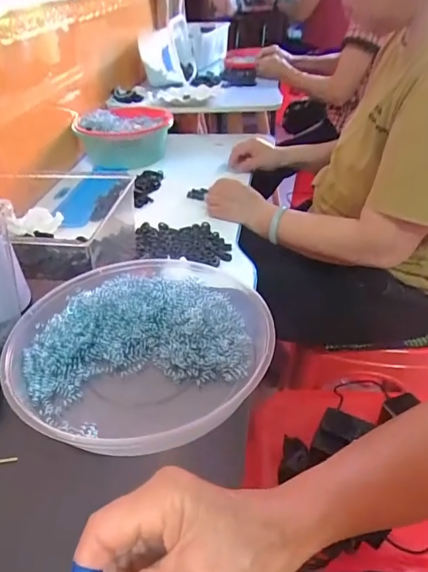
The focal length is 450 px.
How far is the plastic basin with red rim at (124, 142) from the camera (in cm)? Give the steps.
Endpoints: (71, 125), (171, 125)
Actual size ~ 25.5 cm
Size in the image = 171 - 71 = 100 px
Depth = focal length * actual size / size in the image = 450 * 25.5 / 100 = 114.8 cm
